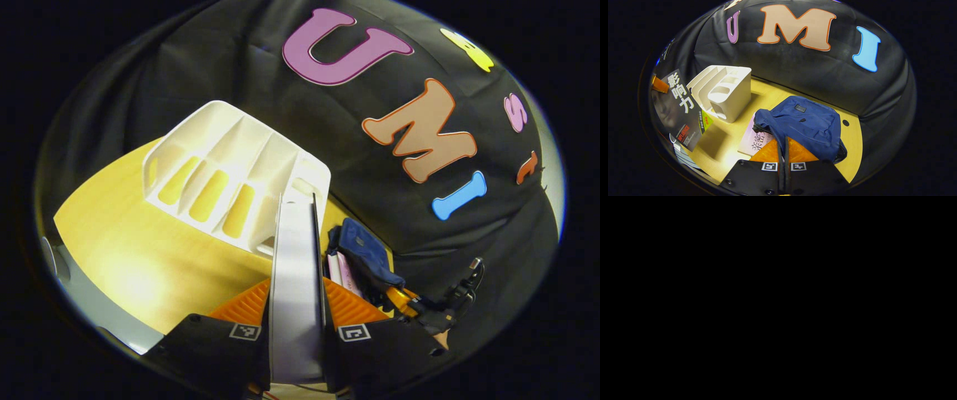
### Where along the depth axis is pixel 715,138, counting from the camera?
Approximately 0.22 m.

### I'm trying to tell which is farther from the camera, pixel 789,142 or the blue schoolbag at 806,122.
The farther one is the blue schoolbag at 806,122.

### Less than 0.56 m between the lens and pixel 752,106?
yes

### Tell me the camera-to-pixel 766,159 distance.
I'd say 0.08 m.

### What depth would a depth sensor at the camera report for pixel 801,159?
That's 0.07 m.

